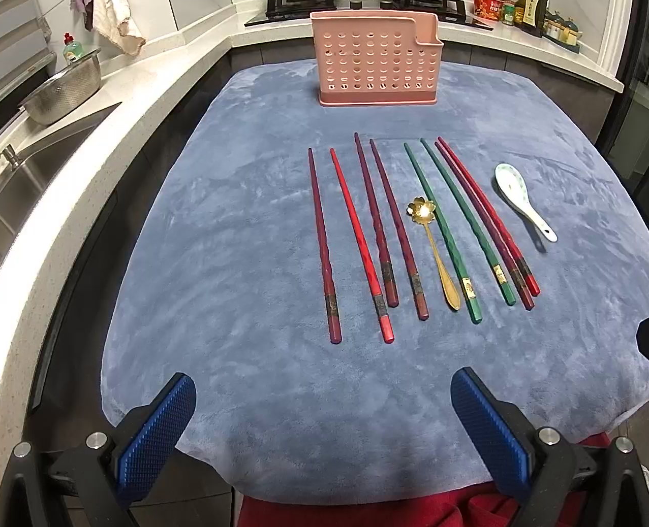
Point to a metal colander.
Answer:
(65, 90)

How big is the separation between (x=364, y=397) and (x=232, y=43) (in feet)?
2.89

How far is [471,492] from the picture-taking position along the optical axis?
17.1 centimetres

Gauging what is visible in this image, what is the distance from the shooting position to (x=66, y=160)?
1.102ft

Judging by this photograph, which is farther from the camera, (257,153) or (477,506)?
(257,153)

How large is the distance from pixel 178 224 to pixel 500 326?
13.06 inches

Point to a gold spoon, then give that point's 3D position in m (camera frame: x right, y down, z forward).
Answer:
[449, 288], at (0.104, 0.020, 0.245)

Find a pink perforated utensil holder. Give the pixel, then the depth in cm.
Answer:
(375, 65), 37.2 cm

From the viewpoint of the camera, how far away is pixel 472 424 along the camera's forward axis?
8.6cm

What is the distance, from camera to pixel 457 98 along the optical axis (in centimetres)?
43.9

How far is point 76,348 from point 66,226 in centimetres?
13.4

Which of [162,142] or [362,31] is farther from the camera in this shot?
[162,142]

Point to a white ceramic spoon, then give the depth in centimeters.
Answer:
(523, 201), 28.5 centimeters

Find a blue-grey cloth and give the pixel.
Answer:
(228, 266)

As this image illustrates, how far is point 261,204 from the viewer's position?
318 mm

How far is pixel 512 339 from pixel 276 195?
0.27m

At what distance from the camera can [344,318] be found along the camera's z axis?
0.24 m

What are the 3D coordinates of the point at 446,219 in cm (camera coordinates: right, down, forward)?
(12.0, -4.5, 29.0)

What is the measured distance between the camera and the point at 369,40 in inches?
13.32

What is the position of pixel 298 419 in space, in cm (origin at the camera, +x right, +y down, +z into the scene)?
(-1.8, 10.9, 20.0)

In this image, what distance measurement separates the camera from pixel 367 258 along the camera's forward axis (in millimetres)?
265

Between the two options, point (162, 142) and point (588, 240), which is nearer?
point (588, 240)
